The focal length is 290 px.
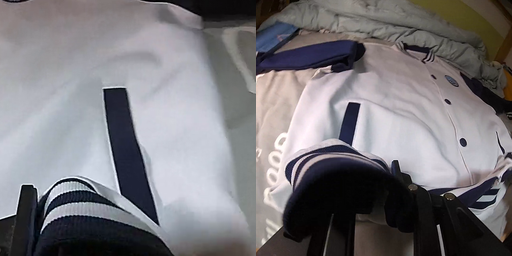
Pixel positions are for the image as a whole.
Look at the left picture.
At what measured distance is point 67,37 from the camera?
0.894ft

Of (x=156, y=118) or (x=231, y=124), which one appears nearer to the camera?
(x=156, y=118)

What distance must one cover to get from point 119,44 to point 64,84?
0.245 feet

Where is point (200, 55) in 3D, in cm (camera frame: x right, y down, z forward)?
(6.4, -6.0, 24.0)

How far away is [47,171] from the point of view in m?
0.168

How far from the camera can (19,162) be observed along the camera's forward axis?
169 mm

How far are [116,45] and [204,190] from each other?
0.158m

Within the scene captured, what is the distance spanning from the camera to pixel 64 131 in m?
0.186

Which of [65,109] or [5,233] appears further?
[65,109]

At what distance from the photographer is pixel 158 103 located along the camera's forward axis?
203mm

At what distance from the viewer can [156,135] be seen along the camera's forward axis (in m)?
0.185

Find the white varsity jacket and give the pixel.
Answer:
[1,70]

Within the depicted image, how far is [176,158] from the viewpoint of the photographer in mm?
174

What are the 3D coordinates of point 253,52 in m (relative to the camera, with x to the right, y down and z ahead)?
(0.139, -0.077, 0.287)

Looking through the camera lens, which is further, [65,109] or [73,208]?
[65,109]

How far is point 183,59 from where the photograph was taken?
0.774ft

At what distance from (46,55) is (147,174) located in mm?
147
